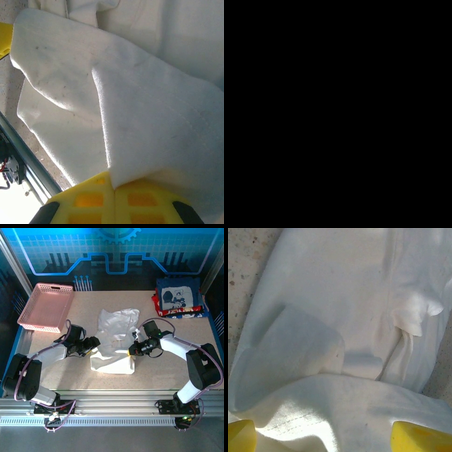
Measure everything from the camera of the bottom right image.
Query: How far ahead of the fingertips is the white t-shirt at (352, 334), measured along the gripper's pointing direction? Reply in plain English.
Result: The forward offset of the white t-shirt at (352, 334) from the gripper's fingertips along the gripper's pointing direction is 9.3 cm.
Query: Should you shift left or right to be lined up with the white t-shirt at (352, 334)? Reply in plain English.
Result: For alignment with the white t-shirt at (352, 334), the direction of travel is right.
